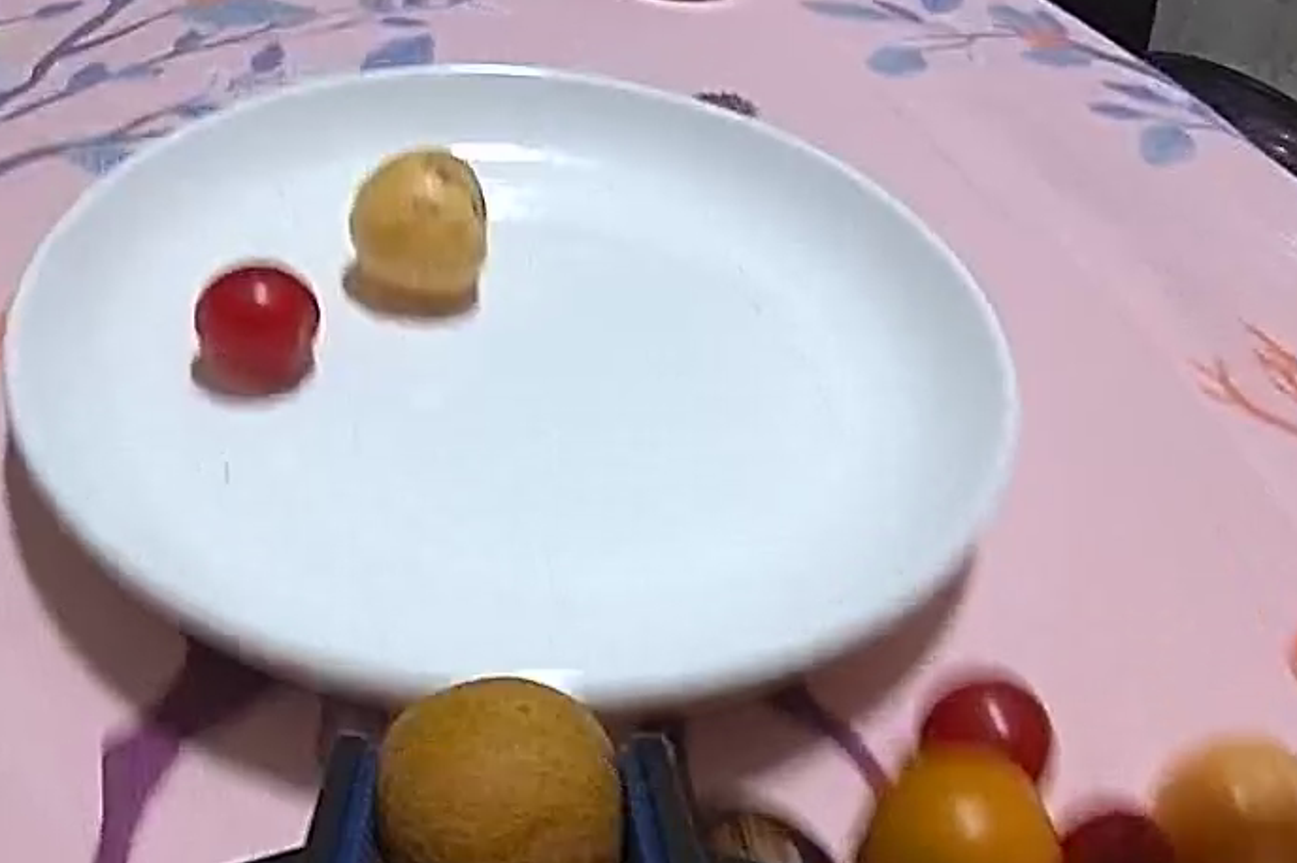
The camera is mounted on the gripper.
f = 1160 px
**If the photo is revealed on screen with a downward wipe, which of the red cherry tomato near (x=253, y=315) or the yellow speckled fruit near (x=494, y=775) shows up first? Answer in JSON.**
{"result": "the red cherry tomato"}

**If this photo were turned upside down, which would then appear lower in it: the yellow speckled fruit near (x=494, y=775) or the red cherry tomato near (x=253, y=315)? Answer in JSON.**
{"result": "the red cherry tomato"}

**Which way, right or left, would the red cherry tomato near (x=253, y=315) travel in the picture if someone kicked it straight at the yellow speckled fruit near (x=494, y=775)? Answer in JSON.**
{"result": "right"}

**Shove the yellow speckled fruit near (x=494, y=775) toward the red cherry tomato near (x=253, y=315): does it go right or left in this picture? Answer in JSON.**
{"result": "left"}

